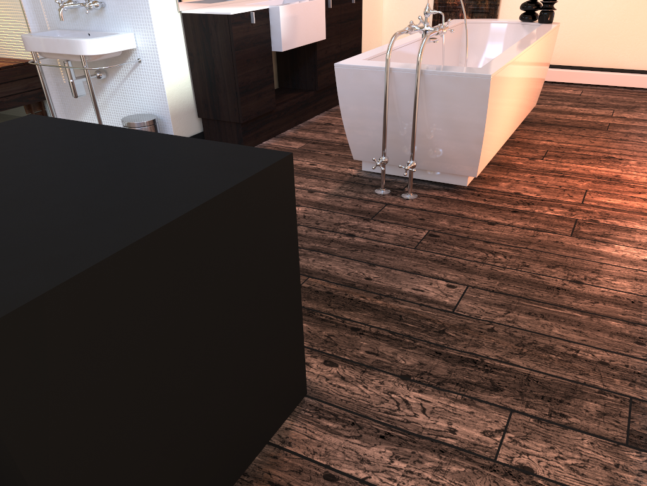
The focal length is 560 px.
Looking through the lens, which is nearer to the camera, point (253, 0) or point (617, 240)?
point (617, 240)

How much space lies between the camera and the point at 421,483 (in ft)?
4.72

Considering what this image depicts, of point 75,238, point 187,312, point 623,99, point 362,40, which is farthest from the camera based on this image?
point 362,40

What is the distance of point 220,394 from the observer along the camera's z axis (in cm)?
126

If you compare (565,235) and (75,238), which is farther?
(565,235)

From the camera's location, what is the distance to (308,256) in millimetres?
2466

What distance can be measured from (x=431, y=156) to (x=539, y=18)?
1.92 meters

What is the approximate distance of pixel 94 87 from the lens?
3747 millimetres

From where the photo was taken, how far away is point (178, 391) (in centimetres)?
111

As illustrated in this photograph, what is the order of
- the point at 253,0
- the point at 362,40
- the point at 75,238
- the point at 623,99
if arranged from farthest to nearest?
the point at 362,40 → the point at 623,99 → the point at 253,0 → the point at 75,238

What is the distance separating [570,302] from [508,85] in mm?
1409

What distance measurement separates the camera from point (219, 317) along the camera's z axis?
45.9 inches

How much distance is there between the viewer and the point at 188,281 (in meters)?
1.04

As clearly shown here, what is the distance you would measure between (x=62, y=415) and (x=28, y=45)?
3238 millimetres

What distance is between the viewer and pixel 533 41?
339 cm

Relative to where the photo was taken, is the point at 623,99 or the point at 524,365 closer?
the point at 524,365

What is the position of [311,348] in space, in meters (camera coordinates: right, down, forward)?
(-0.04, 0.28, 1.91)

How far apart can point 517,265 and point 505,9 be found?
4132mm

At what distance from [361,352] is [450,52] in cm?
316

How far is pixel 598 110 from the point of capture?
4.51 meters

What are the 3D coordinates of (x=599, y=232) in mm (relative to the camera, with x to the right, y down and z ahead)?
(1286, -153, 2610)

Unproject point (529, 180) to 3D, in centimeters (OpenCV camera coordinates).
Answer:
(118, -49, 321)

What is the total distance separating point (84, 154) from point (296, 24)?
2.88 meters
